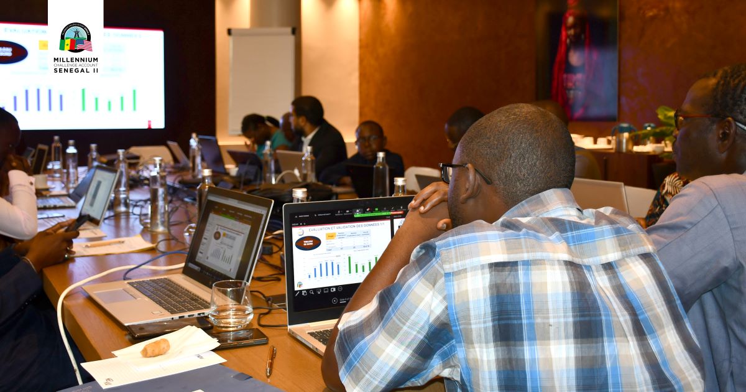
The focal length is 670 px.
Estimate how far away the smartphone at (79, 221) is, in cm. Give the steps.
Opposite edges: (68, 231), (88, 214)
Actual span parallel to the image plane ≈ 9.9 cm
Span in the image = √((88 - 68)² + (231 - 214)²) = 26 px
Distance from the camera = focal length · actual span / span in the image = 670 · 9.9 / 26 = 255.1 cm
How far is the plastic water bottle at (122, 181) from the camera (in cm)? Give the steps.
Opposite edges: (120, 149), (122, 213)
Actual span parallel to the image plane ≈ 36.4 cm
Span in the image = √((122 - 120)² + (213 - 149)²) = 64 px
Distance from the camera = focal length · actual span / span in the image = 670 · 36.4 / 64 = 381.1 cm
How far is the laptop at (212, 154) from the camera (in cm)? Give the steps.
Opposite edges: (205, 135), (216, 173)
Actual span parallel to the image plane ≈ 31.6 cm
Span in the image = √((216 - 205)² + (173 - 135)²) = 40 px
Distance from the camera = focal length · actual span / span in the image = 670 · 31.6 / 40 = 529.3 cm
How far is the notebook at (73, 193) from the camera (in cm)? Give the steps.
Opposite edges: (37, 207), (92, 177)
Actual span parallel to the image plane ≈ 36.3 cm
Span in the image = √((92 - 37)² + (207 - 177)²) = 63 px
Distance from the camera = focal length · actual span / span in the image = 670 · 36.3 / 63 = 386.0 cm
